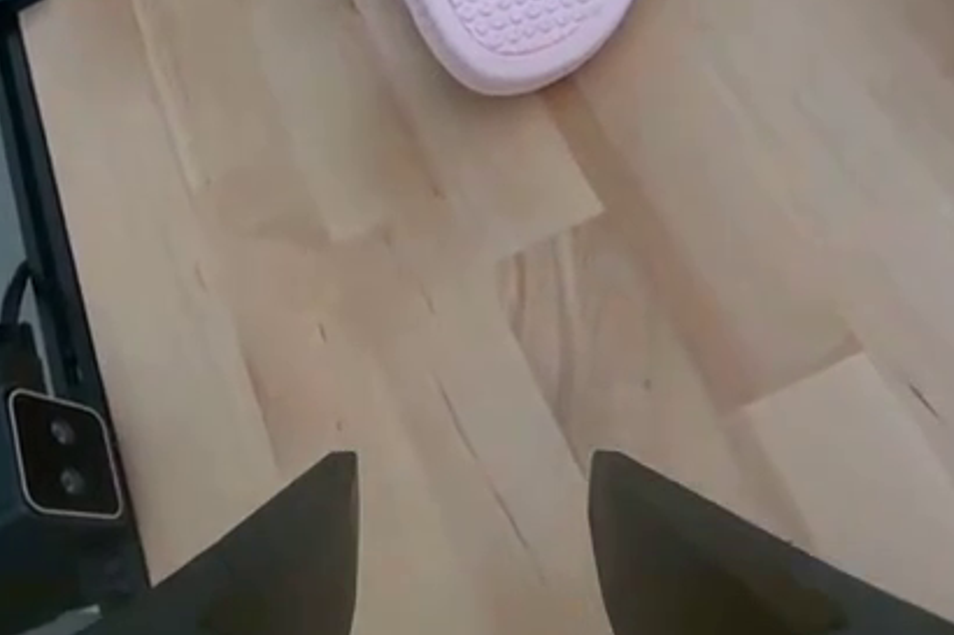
In the pointing direction, the distance still to close between the jaws and the slide near column 517, row 1 is 18.3 cm.
The off-center distance of the slide near column 517, row 1 from the gripper centerline is 2.2 cm to the right.
